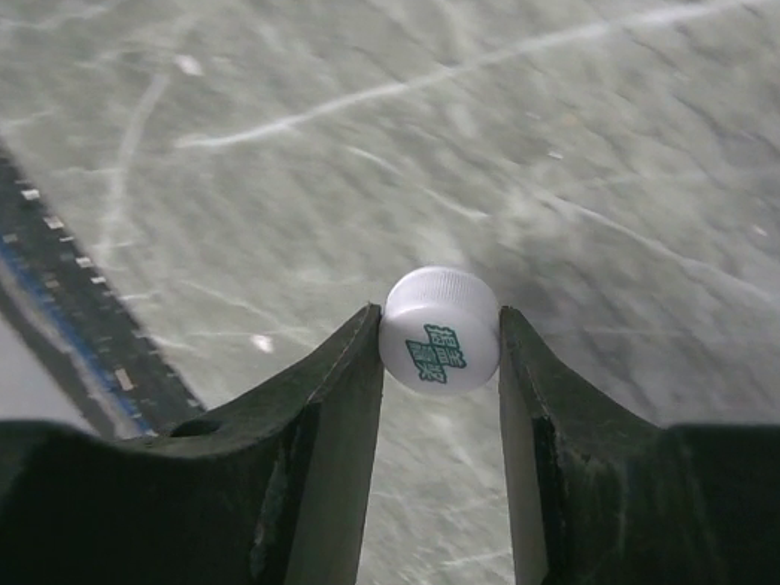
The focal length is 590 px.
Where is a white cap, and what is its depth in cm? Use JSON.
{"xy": [439, 339], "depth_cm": 13.1}
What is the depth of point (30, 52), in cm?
22.3
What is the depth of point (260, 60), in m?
0.17
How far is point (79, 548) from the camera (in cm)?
3.8
